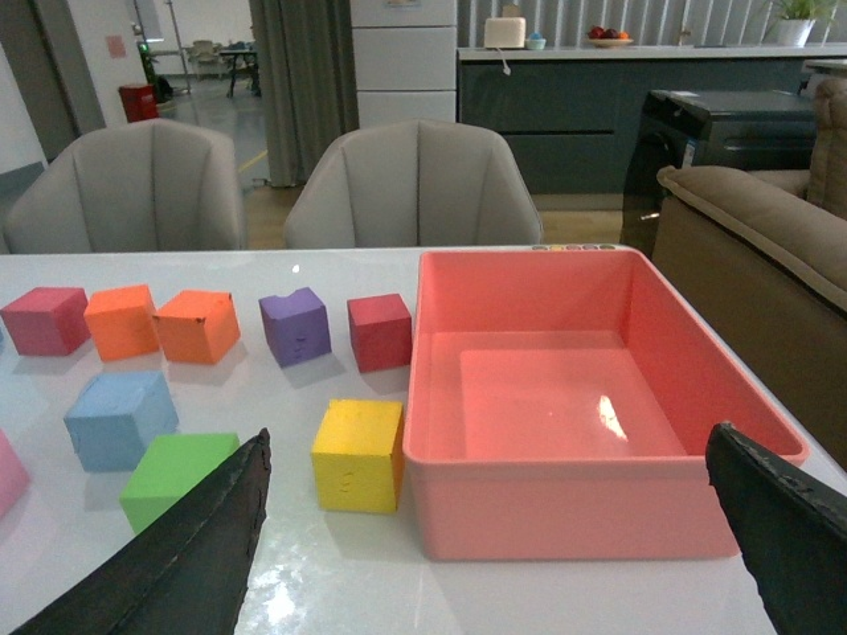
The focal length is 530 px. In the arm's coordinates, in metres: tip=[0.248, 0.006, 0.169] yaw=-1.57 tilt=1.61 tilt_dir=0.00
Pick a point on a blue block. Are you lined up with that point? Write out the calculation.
Blue block: pixel (121, 418)
Spot straight below the gripper: below the picture
Error right in the picture ~ -0.257 m
Error up in the picture ~ 0.256 m
Picture right, in the arm's axes = (cos(yaw), sin(yaw)) = (cos(-1.57), sin(-1.57)) = (0.001, -1.000)
Picture up, in the arm's axes = (-sin(yaw), cos(yaw)) = (1.000, 0.001)
Move = error right * picture right + error up * picture up = -0.257 * (0.001, -1.000) + 0.256 * (1.000, 0.001) = (0.256, 0.257) m
Goal = tip + move = (0.248, 0.006) + (0.256, 0.257) = (0.504, 0.263) m
Distance to move = sqrt(0.256**2 + 0.257**2) = 0.363 m
Lined up (within 0.02 m)? 0.363 >= 0.02, so no
